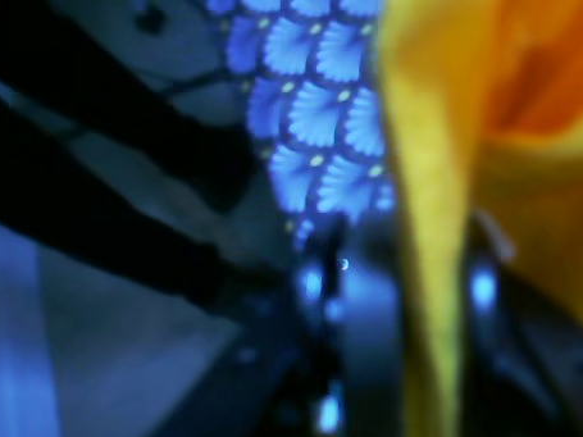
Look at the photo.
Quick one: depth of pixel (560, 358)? roughly 7.8 cm
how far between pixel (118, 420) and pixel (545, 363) roughly 150.1 cm
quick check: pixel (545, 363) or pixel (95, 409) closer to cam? pixel (545, 363)
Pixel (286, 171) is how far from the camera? roughly 27.8 cm
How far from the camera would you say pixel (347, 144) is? roughly 26.5 cm
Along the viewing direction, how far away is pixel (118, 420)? roughly 147.5 cm
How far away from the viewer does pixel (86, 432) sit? roughly 152.0 cm
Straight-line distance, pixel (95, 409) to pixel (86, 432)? roughly 5.2 cm
